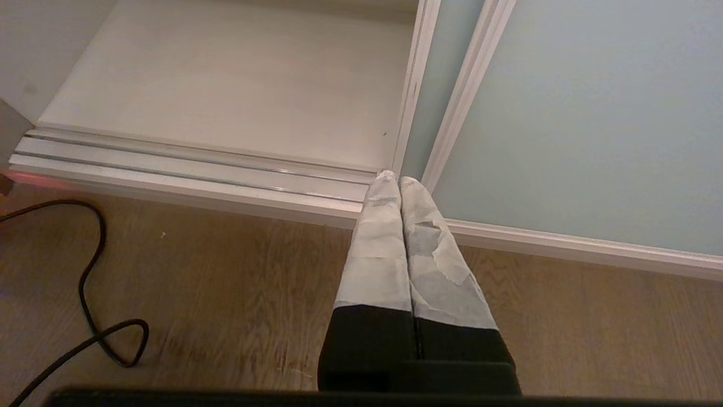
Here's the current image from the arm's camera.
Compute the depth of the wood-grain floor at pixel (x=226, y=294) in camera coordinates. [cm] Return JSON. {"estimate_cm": 66.0}
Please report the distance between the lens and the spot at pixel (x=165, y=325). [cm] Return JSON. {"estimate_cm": 63.2}
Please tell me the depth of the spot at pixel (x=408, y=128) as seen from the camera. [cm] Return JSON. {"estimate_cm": 48.6}
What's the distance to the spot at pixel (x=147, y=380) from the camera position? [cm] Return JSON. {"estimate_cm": 57.9}
